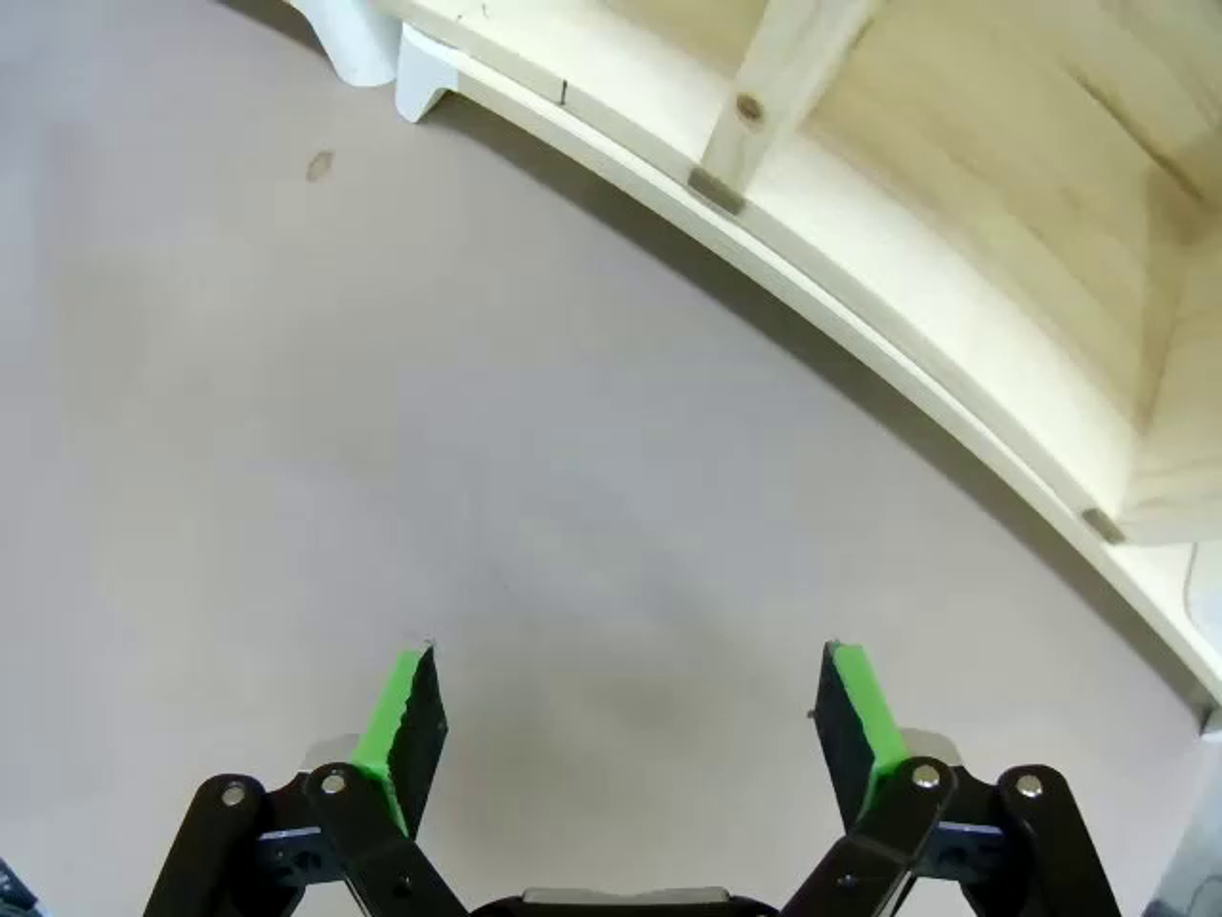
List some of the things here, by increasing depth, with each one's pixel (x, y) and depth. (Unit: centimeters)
wooden shelf: [1005, 211]; 22.2 cm
white plastic part: [424, 71]; 23.6 cm
white plastic part: [359, 41]; 24.3 cm

